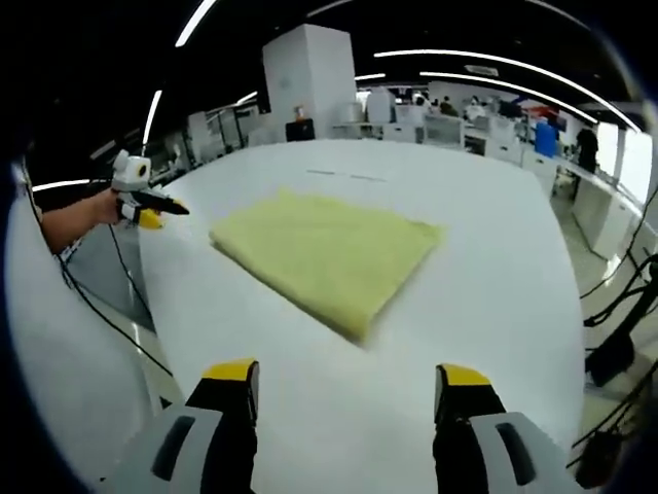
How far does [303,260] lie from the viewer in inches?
11.06

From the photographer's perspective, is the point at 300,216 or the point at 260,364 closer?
the point at 260,364

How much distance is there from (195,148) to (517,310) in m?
6.42

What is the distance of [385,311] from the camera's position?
0.698ft

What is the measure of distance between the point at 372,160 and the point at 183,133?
6.01 m

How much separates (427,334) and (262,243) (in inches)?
10.74

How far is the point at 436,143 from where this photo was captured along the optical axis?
186.8 centimetres

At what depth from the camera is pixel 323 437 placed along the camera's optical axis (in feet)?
0.41

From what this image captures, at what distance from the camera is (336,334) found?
0.649 ft

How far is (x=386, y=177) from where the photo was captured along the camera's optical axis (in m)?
0.53

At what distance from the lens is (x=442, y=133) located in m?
1.75

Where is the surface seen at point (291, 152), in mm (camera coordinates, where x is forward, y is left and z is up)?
(1015, 252, 578)

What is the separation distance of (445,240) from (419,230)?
0.04 metres

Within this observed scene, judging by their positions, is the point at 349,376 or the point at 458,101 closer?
the point at 349,376

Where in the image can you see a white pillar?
(308,82)

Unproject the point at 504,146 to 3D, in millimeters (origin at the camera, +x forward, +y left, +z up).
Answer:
(1438, -1599, 1136)

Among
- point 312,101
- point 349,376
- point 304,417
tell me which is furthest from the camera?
point 312,101

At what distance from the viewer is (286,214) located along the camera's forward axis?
0.41m
